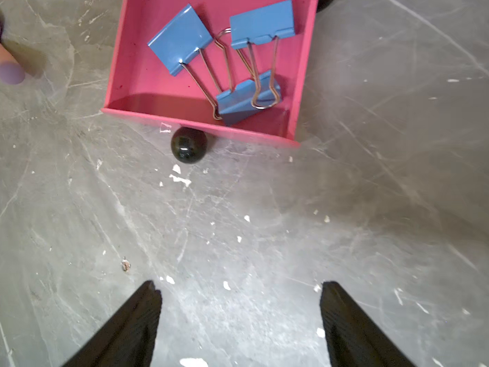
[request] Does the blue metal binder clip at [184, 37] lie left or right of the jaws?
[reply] left
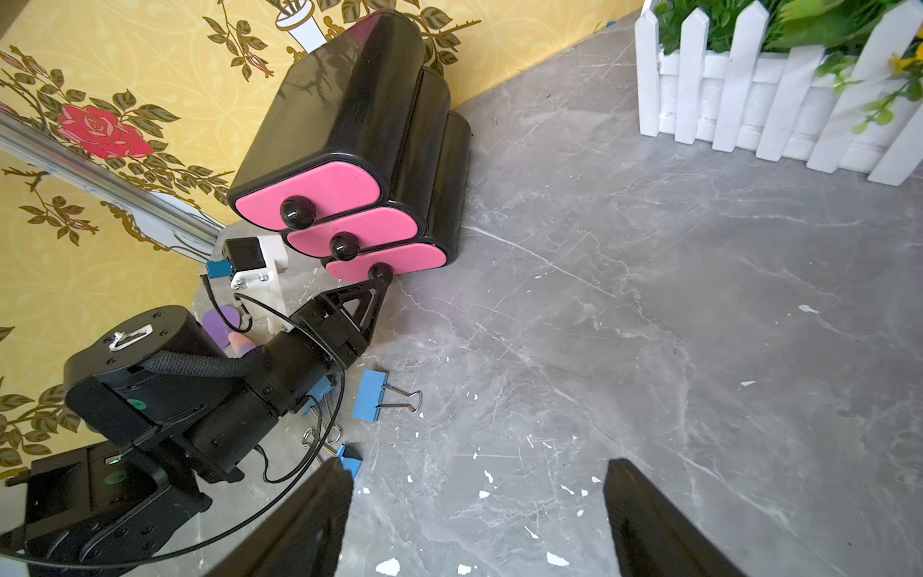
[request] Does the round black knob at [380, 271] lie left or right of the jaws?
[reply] left
